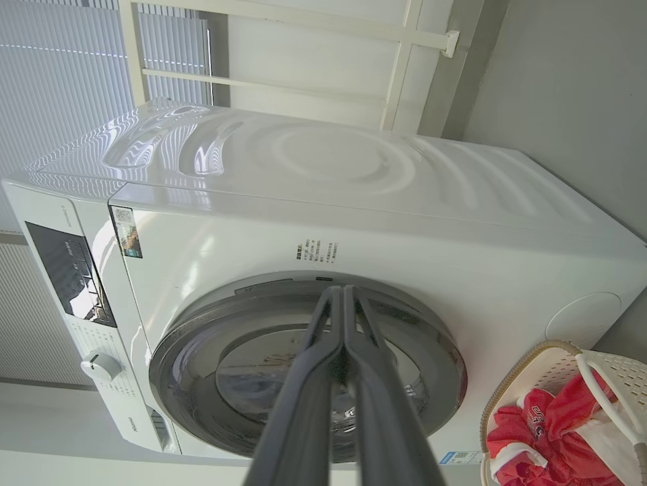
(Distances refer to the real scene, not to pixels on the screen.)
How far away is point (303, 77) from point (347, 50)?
0.627ft

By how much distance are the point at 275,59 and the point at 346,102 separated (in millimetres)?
308

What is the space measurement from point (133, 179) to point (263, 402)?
0.42m

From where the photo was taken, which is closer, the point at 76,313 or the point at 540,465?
the point at 540,465

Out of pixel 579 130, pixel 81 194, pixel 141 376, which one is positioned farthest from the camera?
pixel 579 130

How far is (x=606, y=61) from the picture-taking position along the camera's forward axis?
1.971ft

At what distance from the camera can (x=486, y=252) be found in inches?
16.19

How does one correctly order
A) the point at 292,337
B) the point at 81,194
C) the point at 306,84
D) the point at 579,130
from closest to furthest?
the point at 81,194 < the point at 292,337 < the point at 579,130 < the point at 306,84

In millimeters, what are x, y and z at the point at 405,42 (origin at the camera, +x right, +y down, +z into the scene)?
(283, -700, 1196)

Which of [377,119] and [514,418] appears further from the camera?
[377,119]

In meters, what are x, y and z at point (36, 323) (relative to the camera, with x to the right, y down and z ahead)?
(-1.724, 0.482, 1.943)

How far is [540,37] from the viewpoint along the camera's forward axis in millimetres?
804

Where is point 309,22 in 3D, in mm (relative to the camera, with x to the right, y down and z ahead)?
(-52, -755, 1187)

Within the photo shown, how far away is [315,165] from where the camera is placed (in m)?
0.56

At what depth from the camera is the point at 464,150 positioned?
0.76 meters

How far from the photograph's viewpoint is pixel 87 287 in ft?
1.50

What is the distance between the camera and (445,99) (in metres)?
1.17

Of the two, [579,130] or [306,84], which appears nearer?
[579,130]

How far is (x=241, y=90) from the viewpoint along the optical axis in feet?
4.48

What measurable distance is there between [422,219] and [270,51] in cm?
114.1

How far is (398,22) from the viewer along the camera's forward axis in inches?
48.03

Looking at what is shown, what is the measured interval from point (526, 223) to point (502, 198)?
0.271ft

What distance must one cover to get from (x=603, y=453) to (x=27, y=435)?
9.510ft
